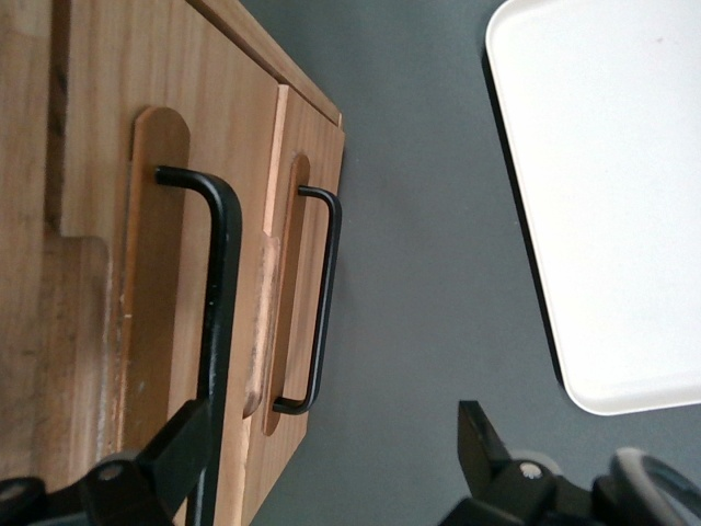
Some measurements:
> Range to the point at (x=481, y=487)? (in mm) Tell me briefly.
Roughly 106 mm.
> Nearer to camera: the point at (x=92, y=239), or the point at (x=665, y=129)? Tell me briefly.
That would be the point at (x=92, y=239).
> For this image, determine the depth of the point at (x=443, y=76). (in mm) Tell me briefly.
The depth is 392 mm.
> Which of the point at (x=116, y=345) and the point at (x=662, y=422) is the camera farther from? Tell me briefly.
That would be the point at (x=662, y=422).
> please estimate depth for the point at (x=410, y=441)
(in mm) Tell me briefly.
Roughly 442 mm.
